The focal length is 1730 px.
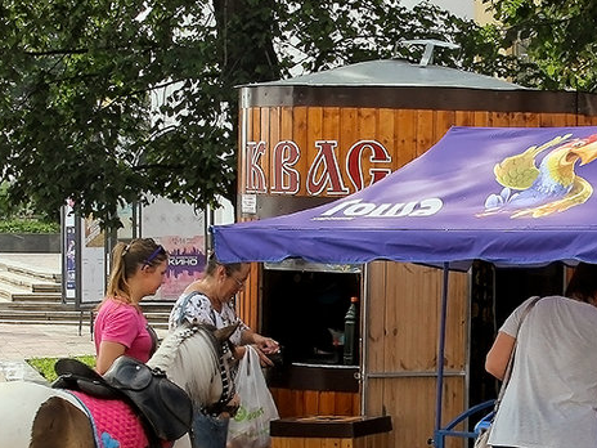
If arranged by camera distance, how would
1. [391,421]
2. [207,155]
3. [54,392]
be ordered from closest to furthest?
[54,392], [391,421], [207,155]

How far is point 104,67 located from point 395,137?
6.46 metres

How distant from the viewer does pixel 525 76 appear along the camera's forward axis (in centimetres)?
1697

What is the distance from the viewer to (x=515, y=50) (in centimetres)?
1812

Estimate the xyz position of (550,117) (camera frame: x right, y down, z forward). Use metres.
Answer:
(1.46, -0.62, 10.10)

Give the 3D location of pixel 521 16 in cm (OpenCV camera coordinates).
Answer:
(223, -207, 1739)

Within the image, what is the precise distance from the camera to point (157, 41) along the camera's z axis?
15644 mm

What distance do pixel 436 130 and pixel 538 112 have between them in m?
0.66

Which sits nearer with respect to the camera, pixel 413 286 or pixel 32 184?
pixel 413 286

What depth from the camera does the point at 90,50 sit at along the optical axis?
1600 cm

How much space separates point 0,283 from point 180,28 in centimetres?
2056

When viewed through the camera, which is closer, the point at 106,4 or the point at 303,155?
the point at 303,155

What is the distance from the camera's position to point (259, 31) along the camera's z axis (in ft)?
49.9

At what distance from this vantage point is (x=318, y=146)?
9.81 metres

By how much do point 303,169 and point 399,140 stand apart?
57 cm

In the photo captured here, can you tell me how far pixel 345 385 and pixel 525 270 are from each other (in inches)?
54.1

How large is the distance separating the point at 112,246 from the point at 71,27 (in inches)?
355

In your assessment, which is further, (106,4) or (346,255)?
(106,4)

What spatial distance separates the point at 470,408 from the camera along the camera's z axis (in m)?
9.07

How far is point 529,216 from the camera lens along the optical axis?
8.05 meters

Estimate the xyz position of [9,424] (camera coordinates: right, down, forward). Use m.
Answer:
(-1.26, 0.87, 7.51)

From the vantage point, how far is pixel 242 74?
15268 mm

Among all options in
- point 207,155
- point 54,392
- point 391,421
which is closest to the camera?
point 54,392
